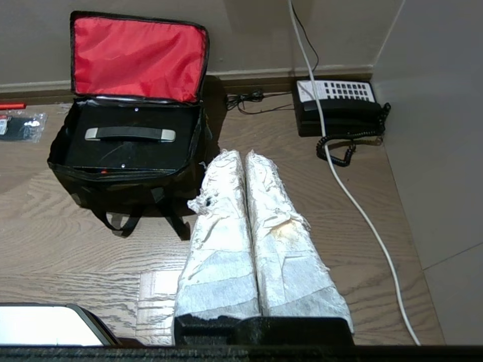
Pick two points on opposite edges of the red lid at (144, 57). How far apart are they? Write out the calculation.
True size: about 31.0 cm
Opposite edges: (72, 52), (205, 62)
Size in pixels = sqrt((205 - 72)^2 + (62 - 52)^2) = 133 px
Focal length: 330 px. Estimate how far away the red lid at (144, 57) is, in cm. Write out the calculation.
Depth = focal length * true size / size in pixels = 330 * 31.0 / 133 = 76.9 cm
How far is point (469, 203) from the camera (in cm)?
55.9
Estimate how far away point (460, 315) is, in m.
0.594
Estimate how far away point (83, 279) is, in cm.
71.6
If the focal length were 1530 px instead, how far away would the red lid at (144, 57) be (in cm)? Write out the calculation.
Depth = focal length * true size / size in pixels = 1530 * 31.0 / 133 = 356.6 cm
